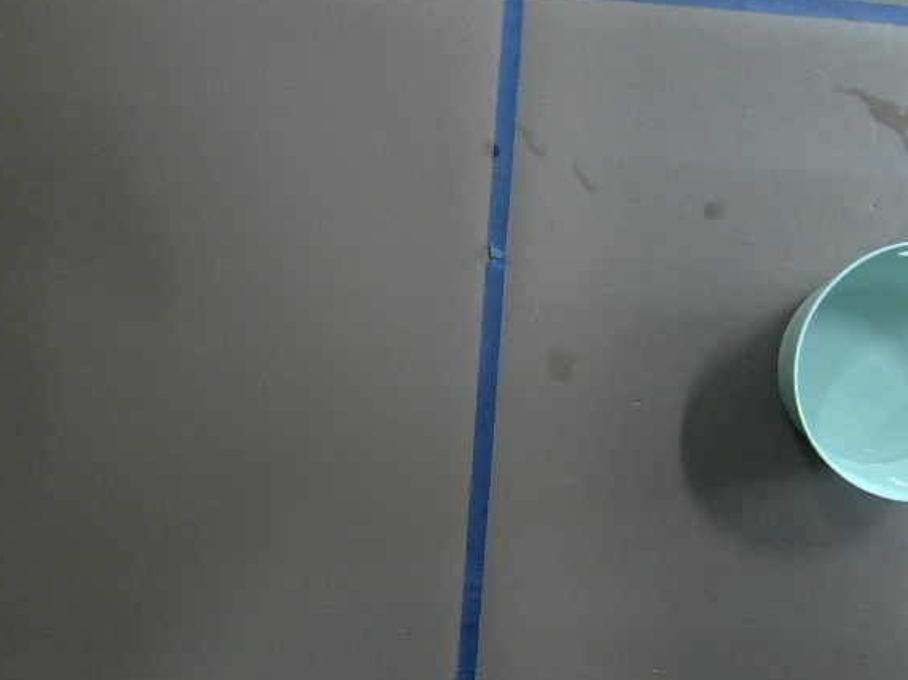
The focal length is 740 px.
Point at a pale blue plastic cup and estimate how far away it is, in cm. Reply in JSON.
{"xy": [889, 351], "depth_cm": 37.1}
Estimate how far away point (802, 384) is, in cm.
37.1
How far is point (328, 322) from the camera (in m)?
0.365
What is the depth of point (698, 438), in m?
0.374
